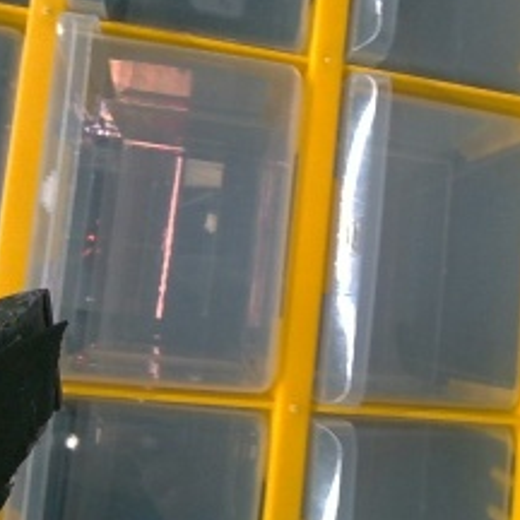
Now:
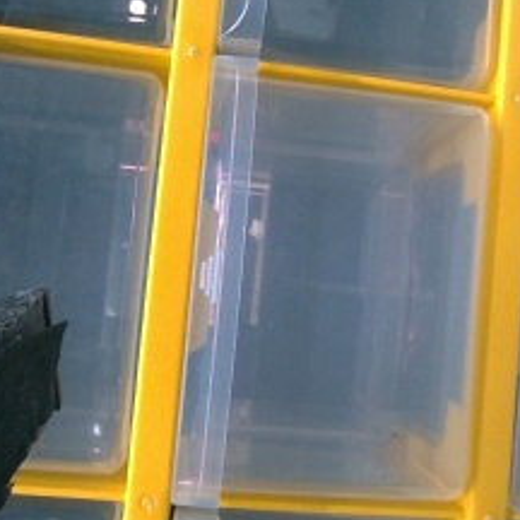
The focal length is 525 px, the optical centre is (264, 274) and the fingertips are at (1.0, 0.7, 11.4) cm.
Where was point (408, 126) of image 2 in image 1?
[235, 83]
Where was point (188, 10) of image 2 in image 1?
out of view
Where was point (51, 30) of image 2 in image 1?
out of view
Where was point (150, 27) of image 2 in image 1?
out of view
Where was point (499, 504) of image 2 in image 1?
[304, 396]
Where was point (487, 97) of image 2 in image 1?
[302, 58]
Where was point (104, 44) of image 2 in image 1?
out of view
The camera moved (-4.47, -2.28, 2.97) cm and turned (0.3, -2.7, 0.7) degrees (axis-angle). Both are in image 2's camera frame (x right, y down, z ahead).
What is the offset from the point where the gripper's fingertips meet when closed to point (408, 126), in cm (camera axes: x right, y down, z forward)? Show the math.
In image 1: (235, 83)
Lens distortion: small
Without the rotation = (235, 83) rotated by (-0.3, 2.7, -0.7) degrees = (257, 87)
Parallax in x = 257 - 408 = -151 px
Pixels from centre = 257 - 264 = -7 px
Depth = (focal length * move right - pixels from centre * move ahead) / parallax = (525 * (-4.47) - (-7) * 2.97) / (-151) = (-2346.75 - (-20.79)) / (-151) = -2325.96 / (-151) = 15.4 cm
Right of the camera = (x - centre x) * depth / focal length = (408 - 264) * 15.4 / 525 = 4.2 cm
Down from the camera = (y - centre y) * depth / focal length = (126 - 274) * 15.4 / 525 = -4.3 cm
From the fingertips = (right, down, depth) - fingertips = (4.2, -4.3, 15.4) - (1.0, 0.7, 11.4) = (3.2, -5.0, 4.0) cm
If I closed now, would that point be between the fingertips? no
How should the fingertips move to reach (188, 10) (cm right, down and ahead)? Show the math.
In image 1: out of view, so can't triangulate
Estimated depth: about 14.4 cm
Right of the camera = (x - centre x) * depth / focal length = (188 - 264) * 14.4 / 525 = -2.1 cm
Down from the camera = (y - centre y) * depth / focal length = (10 - 274) * 14.4 / 525 = -7.2 cm
From the fingertips = (right, down, depth) - fingertips = (-2.1, -7.2, 14.4) - (1.0, 0.7, 11.4) = (-3.1, -7.9, 3.0) cm
If I closed now, would that point be between the fingertips? no
